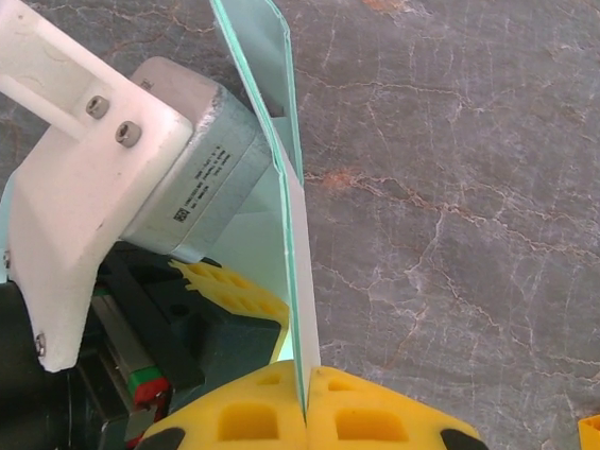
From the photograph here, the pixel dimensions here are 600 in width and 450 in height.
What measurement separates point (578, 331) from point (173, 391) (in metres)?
0.243

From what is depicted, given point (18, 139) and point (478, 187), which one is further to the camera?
point (478, 187)

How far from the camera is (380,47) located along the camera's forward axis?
223 millimetres

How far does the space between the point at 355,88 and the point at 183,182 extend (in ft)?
0.480

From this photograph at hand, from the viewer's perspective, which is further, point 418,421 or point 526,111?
point 526,111

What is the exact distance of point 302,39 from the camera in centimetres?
21.5

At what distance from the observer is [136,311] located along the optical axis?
0.373 ft

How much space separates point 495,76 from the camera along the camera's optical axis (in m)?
0.236

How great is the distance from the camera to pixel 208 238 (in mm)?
120

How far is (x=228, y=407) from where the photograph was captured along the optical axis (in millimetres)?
71

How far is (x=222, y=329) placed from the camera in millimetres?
127

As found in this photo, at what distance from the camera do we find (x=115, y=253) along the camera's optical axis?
0.444ft

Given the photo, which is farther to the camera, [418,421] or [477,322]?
[477,322]

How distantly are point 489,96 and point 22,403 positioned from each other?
249mm

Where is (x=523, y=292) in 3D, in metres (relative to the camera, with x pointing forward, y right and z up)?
(0.234, 0.128, -0.039)

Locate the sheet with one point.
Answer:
(281, 144)

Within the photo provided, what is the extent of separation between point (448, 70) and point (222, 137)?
17.7cm

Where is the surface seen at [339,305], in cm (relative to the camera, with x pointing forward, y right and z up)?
(21.4, 2.0, -4.1)
